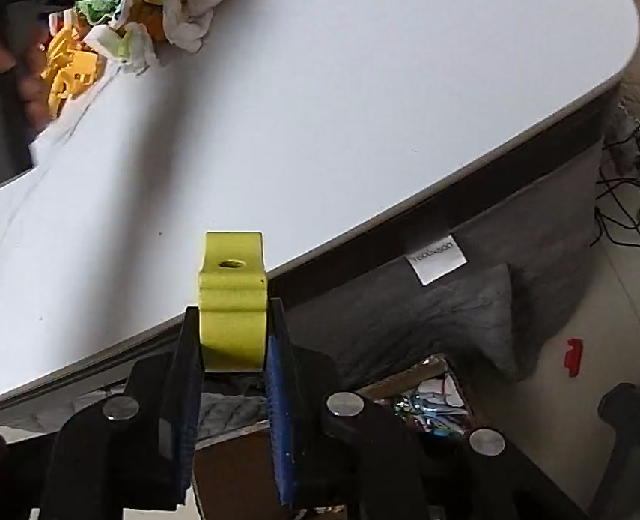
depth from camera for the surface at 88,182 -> 33.6 centimetres.
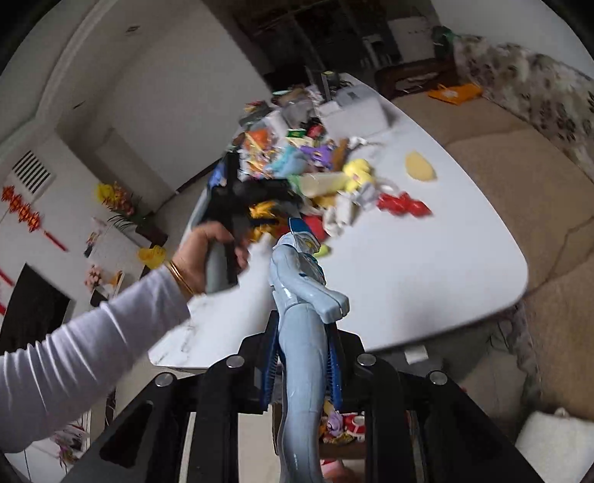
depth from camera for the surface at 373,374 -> 6.5 centimetres.
